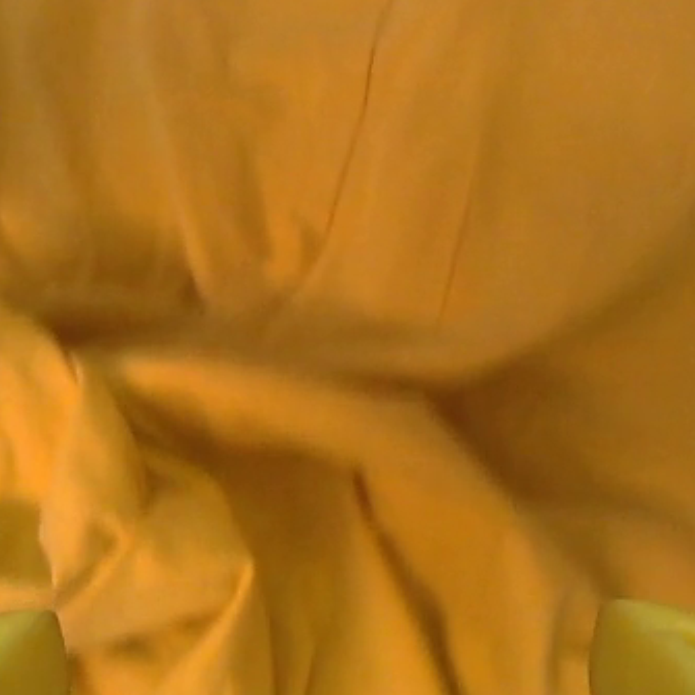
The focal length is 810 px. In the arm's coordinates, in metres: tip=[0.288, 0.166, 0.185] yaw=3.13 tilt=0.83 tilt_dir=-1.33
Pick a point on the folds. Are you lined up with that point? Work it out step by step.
Folds: at (339, 463)
Going straight down, the gripper lands at: (462, 639)
Offset right in the image ≈ -0.033 m
Offset up in the image ≈ 0.049 m
Image right, in the arm's axes = (cos(yaw), sin(yaw)) = (cos(3.13), sin(3.13)) = (-1.000, 0.012)
Image up, in the arm's axes = (-sin(yaw), cos(yaw)) = (-0.012, -1.000)
Move = offset right * image right + offset up * image up = -0.033 * (-1.000, 0.012) + 0.049 * (-0.012, -1.000) = (0.032, -0.049) m
Goal = tip + move = (0.288, 0.166) + (0.032, -0.049) = (0.320, 0.117) m
Length of the move = sqrt(0.032^2 + (-0.049)^2) = 0.059 m
Lined up (within 0.02 m)? 0.059 >= 0.02, so no
